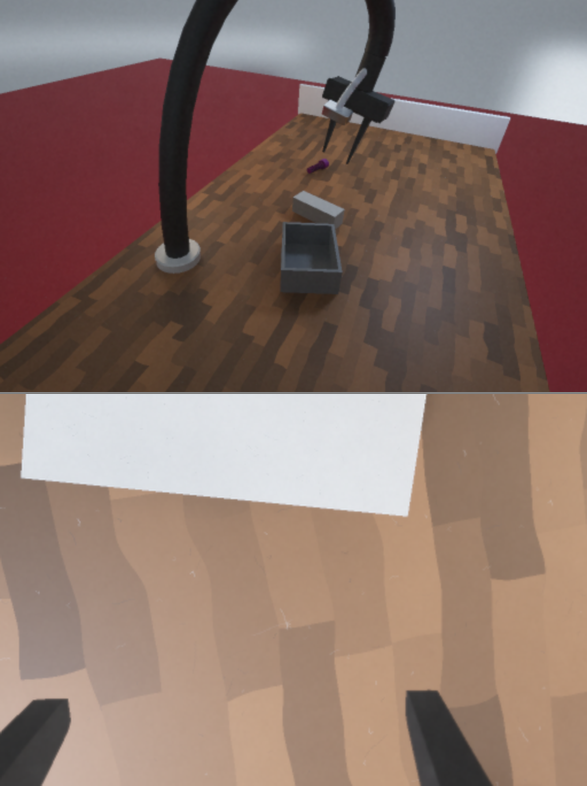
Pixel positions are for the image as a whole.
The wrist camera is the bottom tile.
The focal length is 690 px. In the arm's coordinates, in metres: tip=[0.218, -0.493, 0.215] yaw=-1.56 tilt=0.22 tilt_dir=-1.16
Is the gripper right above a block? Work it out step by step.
Block: pixel (216, 429)
Going straight down, the gripper lands at: (195, 534)
Error right in the picture ≈ 0.007 m
Error up in the picture ≈ 0.043 m
Picture right, in the arm's axes = (cos(yaw), sin(yaw)) = (cos(-1.56), sin(-1.56)) = (0.011, -1.000)
Picture up, in the arm's axes = (-sin(yaw), cos(yaw)) = (1.000, 0.011)
Move = error right · picture right + error up · picture up = 0.007 · (0.011, -1.000) + 0.043 · (1.000, 0.011) = (0.043, -0.007) m
New position = tip + move = (0.218, -0.493) + (0.043, -0.007) = (0.261, -0.500) m
Length of the move = √(0.043² + (-0.007)²) = 0.044 m
Lined up (within 0.02 m)? 0.044 ≥ 0.02, so no
